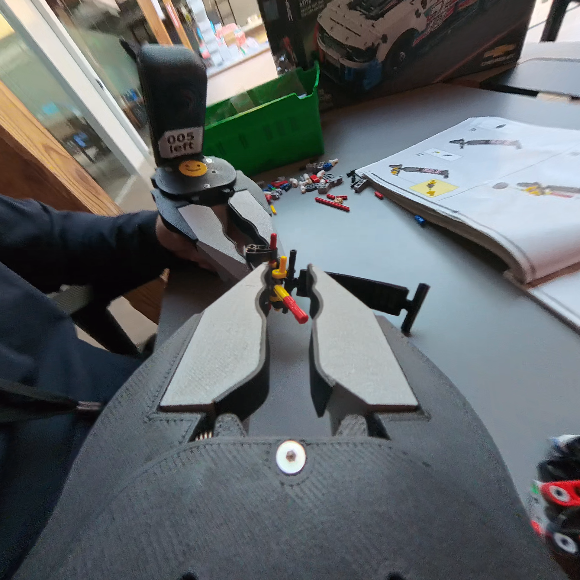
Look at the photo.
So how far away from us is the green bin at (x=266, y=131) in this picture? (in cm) 42.0
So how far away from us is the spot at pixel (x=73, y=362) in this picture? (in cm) 26.0
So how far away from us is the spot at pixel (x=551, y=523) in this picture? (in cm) 10.0
